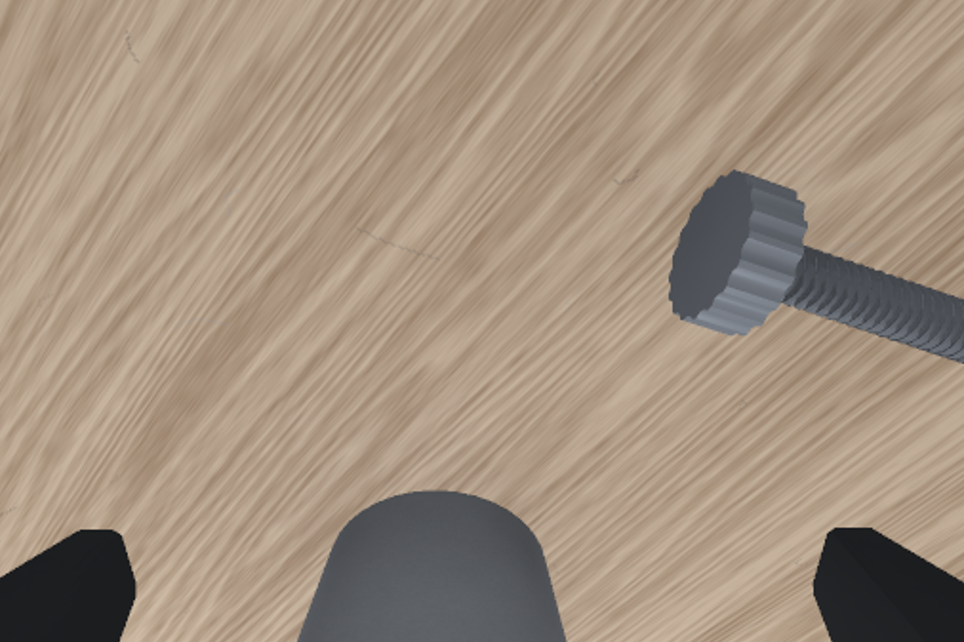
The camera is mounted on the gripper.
In the gripper's forward direction, the gap from the tips to the bolt near x=761, y=256 measures 5 cm.
In the wrist camera image, pointing straight at the bolt near x=761, y=256 requires the gripper to move up.
From the fingertips, the distance to the spot at x=585, y=380 comes to 8 cm.
